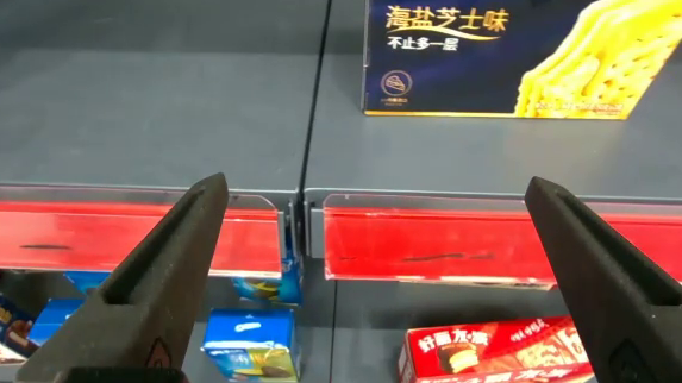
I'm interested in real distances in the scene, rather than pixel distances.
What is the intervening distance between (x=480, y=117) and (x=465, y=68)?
3.7 centimetres

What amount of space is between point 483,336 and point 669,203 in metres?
0.318

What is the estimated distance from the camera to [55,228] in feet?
0.687

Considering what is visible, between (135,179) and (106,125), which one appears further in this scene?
(106,125)

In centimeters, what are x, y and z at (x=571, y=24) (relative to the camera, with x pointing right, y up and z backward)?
(12.0, 8.7, -19.7)

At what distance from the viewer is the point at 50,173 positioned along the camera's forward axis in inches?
8.67

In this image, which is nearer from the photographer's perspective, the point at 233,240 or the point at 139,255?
the point at 139,255

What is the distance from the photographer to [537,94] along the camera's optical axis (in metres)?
0.229

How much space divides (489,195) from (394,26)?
0.334 ft

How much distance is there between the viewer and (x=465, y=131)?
23.4 centimetres

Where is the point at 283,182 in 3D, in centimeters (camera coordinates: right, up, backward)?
(-3.1, 0.5, -21.3)

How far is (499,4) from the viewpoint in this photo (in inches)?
7.56

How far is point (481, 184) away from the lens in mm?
207

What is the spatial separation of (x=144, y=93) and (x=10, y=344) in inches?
17.64

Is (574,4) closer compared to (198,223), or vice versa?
(198,223)

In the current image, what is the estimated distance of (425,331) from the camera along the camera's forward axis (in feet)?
1.539

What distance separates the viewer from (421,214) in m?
0.198

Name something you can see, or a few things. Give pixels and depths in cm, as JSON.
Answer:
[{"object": "blue-and-yellow box", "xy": [510, 45], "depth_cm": 20.7}, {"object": "red price rail", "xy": [450, 243], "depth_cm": 20.3}]
